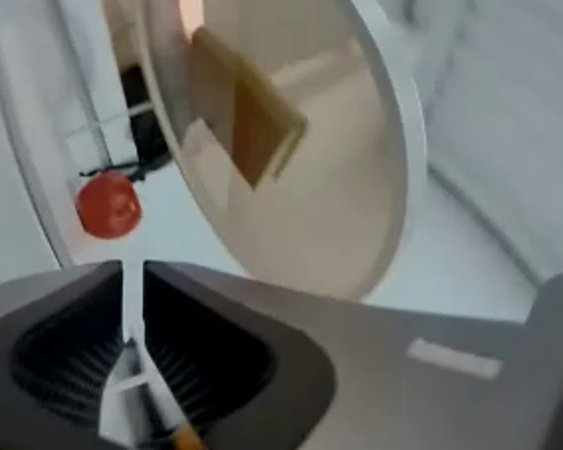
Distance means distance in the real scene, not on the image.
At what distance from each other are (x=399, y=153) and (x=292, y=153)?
0.236 m

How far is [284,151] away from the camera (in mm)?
428

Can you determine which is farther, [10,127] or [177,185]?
[177,185]

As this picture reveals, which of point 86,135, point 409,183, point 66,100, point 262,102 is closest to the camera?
point 409,183

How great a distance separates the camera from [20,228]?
0.550 feet

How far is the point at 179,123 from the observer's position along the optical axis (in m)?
0.612

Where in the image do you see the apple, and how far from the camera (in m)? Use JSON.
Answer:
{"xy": [108, 203], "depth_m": 0.289}

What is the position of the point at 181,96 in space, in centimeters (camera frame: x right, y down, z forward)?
(-18.9, -25.4, 54.4)

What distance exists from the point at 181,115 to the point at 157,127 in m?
0.309

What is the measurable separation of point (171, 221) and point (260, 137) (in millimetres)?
1095

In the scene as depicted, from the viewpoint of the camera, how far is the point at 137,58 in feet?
2.353

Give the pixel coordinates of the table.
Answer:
[387,133]

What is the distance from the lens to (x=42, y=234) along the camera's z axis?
180 millimetres

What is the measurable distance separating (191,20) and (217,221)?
16.02 inches

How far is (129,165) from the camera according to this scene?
90.9 cm

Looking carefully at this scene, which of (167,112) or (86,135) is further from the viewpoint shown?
(86,135)

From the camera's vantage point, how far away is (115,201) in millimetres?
294

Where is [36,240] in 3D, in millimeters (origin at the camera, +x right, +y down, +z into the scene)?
(-174, 25, 179)

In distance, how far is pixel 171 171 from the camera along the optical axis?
3.615 ft
